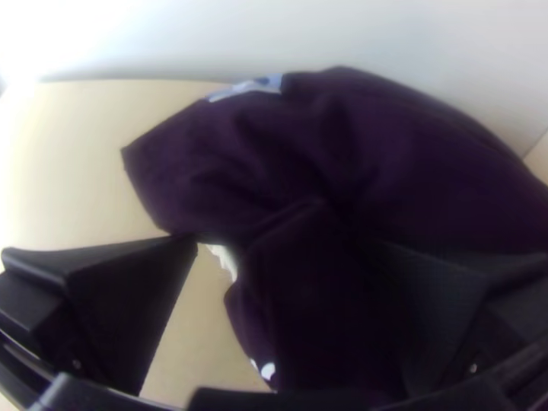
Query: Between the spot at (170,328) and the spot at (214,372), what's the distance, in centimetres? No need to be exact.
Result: 5 centimetres
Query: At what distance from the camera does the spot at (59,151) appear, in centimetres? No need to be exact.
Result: 29 centimetres
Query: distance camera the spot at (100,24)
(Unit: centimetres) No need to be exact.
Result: 34 centimetres
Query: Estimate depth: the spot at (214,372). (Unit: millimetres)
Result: 180 millimetres
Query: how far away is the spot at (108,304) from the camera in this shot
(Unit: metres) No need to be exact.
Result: 0.05 metres
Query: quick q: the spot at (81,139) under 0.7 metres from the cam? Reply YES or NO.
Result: YES
